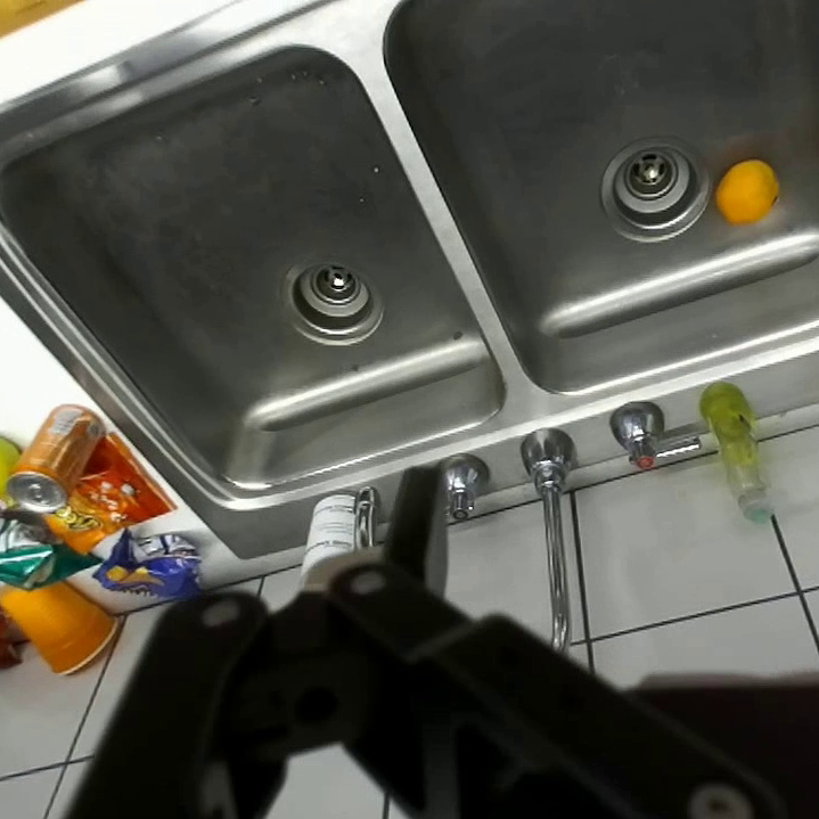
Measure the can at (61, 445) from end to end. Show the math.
Actual size: about 11.8 cm
Edges: (26, 510), (82, 407)
Size in pixels = sqrt((82 - 26)^2 + (510 - 407)^2) = 117 px
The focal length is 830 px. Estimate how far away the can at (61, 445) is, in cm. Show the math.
Depth = focal length * actual size / size in pixels = 830 * 11.8 / 117 = 83.7 cm
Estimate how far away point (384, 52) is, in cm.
67.8
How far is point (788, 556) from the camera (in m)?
0.770
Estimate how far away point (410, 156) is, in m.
0.710
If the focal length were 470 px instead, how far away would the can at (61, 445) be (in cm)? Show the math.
Depth = focal length * actual size / size in pixels = 470 * 11.8 / 117 = 47.4 cm
